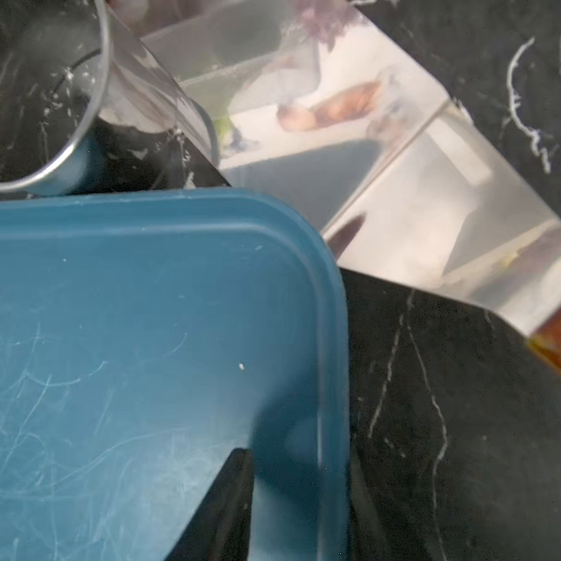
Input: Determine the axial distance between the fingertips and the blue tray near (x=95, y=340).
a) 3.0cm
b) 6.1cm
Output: a
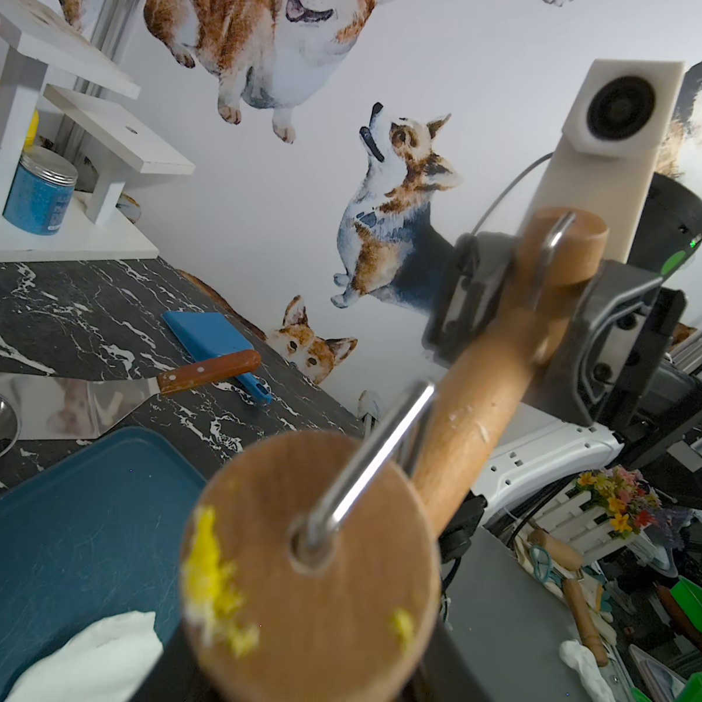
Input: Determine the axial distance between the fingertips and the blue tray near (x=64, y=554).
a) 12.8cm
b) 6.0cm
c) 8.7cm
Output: a
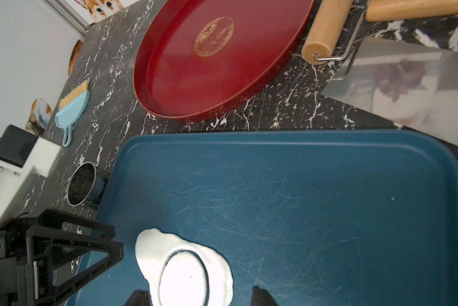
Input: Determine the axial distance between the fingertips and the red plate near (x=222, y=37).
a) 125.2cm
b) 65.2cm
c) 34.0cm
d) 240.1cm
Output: c
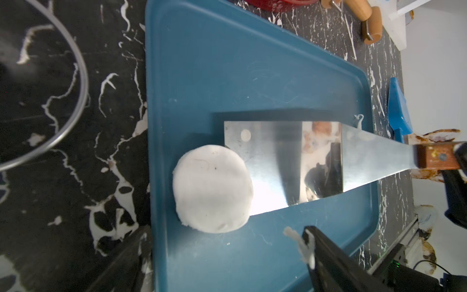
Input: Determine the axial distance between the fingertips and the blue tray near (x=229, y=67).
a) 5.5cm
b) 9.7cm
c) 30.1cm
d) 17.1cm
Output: b
